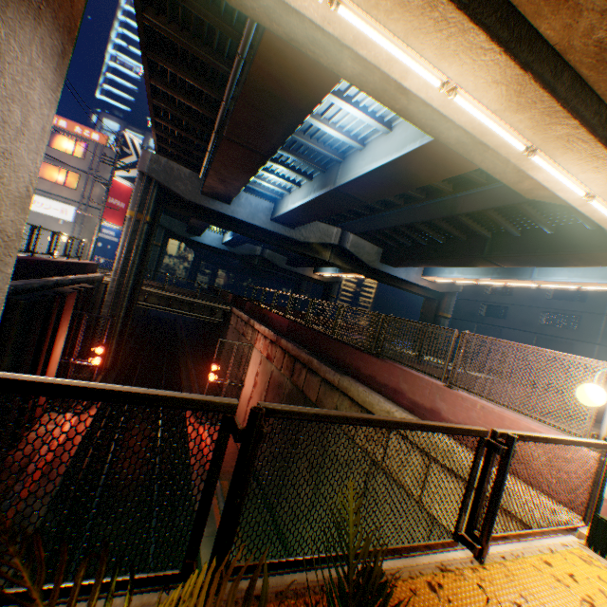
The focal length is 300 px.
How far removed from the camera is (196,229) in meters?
39.9

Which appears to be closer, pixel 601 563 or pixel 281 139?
pixel 601 563

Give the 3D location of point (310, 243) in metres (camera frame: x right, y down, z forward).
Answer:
(0.61, -5.19, 26.16)

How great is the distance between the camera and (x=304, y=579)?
2.23m

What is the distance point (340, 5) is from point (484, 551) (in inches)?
271

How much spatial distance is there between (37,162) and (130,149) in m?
34.4

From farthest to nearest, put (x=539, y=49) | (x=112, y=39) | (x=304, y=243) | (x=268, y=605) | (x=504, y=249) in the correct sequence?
(x=112, y=39), (x=304, y=243), (x=504, y=249), (x=539, y=49), (x=268, y=605)

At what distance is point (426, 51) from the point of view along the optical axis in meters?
4.77

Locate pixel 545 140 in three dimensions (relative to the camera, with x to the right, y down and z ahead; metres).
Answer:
(4.76, -3.19, 5.96)

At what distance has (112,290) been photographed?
2102cm

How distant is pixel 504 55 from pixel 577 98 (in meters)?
1.89

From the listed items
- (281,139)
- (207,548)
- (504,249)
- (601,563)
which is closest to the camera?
(601,563)

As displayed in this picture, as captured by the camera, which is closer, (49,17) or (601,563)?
(49,17)

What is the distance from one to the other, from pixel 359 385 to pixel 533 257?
48.2 feet

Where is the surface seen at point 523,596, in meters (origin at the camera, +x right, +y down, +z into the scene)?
(1.81, 2.41, 2.50)

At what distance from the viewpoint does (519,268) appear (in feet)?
73.6

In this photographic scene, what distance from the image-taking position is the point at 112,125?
52.2 meters

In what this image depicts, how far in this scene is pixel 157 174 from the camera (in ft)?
68.2

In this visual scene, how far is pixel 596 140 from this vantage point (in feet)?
18.4

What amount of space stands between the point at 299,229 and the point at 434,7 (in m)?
21.4

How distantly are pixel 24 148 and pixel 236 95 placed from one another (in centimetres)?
1000

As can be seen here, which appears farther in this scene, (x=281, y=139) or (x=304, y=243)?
(x=304, y=243)

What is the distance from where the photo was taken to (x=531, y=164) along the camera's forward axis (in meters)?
6.77
